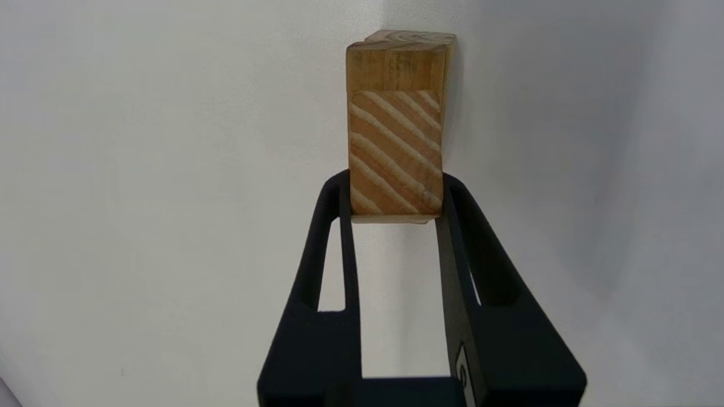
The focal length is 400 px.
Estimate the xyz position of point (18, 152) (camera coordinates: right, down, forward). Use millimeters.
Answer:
(-197, -29, 231)

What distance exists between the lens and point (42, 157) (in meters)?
0.229

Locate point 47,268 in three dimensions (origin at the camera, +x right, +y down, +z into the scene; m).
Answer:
(-0.219, 0.045, 0.280)

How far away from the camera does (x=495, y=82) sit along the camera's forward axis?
0.512ft

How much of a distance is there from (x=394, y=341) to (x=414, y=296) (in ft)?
0.129

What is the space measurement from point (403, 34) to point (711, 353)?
0.212 m

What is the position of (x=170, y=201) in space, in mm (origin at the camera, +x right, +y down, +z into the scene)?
(-106, -1, 224)

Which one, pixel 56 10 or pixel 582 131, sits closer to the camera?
pixel 582 131

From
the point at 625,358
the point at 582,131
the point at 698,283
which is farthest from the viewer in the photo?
the point at 625,358

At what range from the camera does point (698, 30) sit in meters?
0.134

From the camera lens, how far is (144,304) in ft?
0.904

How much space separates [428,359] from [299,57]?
0.601 ft

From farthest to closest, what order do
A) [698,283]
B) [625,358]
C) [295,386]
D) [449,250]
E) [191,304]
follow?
[191,304], [625,358], [698,283], [449,250], [295,386]

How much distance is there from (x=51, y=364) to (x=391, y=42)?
0.404 meters

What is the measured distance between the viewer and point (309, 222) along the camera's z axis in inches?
8.23

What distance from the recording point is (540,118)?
0.159m

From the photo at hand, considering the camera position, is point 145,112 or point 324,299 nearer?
point 145,112

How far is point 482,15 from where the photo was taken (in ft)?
0.479

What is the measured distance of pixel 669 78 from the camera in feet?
0.467

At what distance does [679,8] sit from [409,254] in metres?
0.143

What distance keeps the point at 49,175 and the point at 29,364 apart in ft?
0.754

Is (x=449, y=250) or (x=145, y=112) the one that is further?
(x=145, y=112)

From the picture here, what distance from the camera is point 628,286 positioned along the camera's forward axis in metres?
0.186
